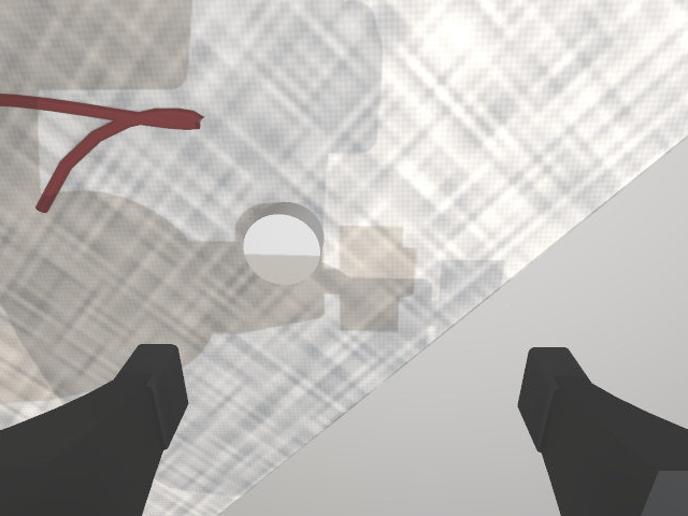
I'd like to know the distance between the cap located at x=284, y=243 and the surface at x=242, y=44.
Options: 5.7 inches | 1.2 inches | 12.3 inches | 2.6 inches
2.6 inches

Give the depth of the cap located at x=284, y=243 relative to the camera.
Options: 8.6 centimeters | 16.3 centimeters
16.3 centimeters

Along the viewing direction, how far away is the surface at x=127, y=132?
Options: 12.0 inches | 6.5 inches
6.5 inches

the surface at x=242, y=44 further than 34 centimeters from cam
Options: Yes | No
No

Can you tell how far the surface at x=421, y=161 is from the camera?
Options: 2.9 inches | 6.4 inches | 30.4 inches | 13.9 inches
6.4 inches

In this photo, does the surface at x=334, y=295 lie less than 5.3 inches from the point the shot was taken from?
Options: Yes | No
No

